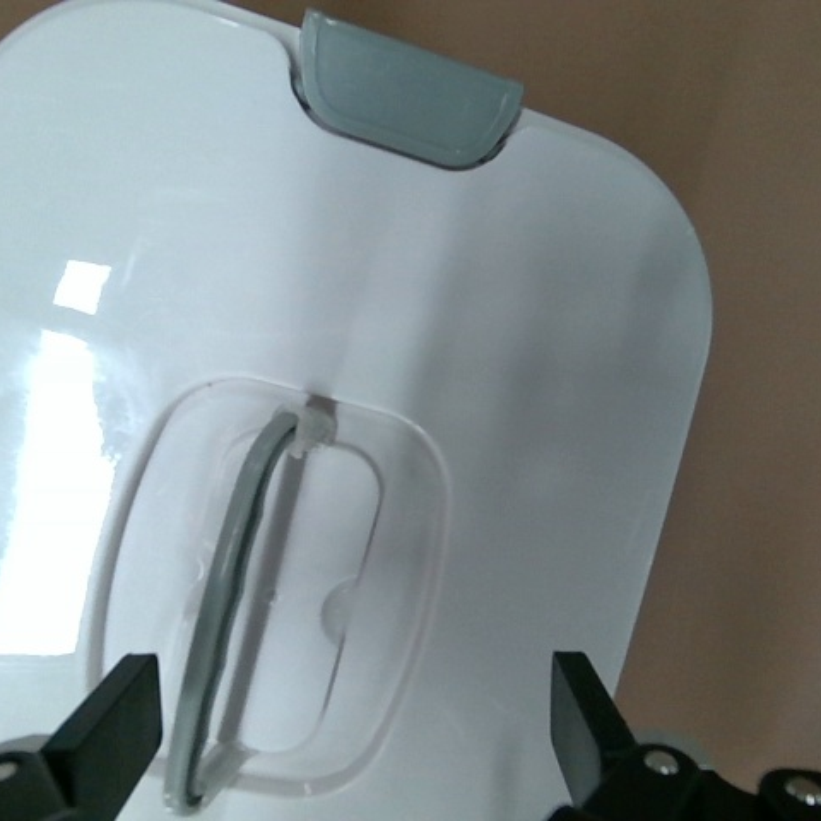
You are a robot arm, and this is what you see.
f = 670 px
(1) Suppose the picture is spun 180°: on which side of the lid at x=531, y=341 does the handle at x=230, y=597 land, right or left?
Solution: Right.
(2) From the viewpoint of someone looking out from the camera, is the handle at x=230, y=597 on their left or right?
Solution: Left.
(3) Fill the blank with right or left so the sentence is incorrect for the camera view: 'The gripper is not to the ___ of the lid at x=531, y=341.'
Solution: Left.
